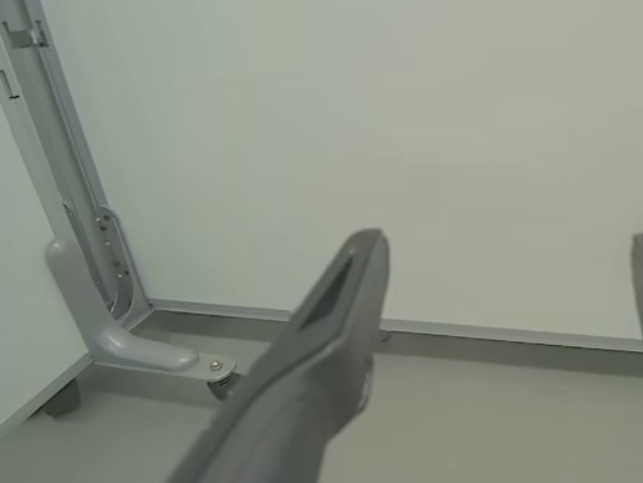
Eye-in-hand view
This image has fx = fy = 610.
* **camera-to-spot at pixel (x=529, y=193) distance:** 68.9 centimeters
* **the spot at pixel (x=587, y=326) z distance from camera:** 73.9 centimeters
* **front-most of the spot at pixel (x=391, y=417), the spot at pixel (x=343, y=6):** the spot at pixel (x=343, y=6)
